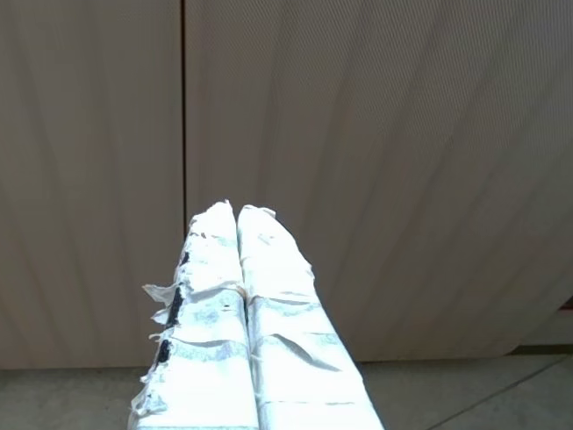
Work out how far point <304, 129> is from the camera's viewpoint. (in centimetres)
41.7 cm

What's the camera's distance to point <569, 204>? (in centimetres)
53.6 cm

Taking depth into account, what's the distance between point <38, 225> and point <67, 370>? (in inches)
14.8 in

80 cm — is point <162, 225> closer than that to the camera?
yes

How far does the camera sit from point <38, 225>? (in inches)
18.0 in

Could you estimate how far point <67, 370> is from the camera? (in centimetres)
75.4 cm

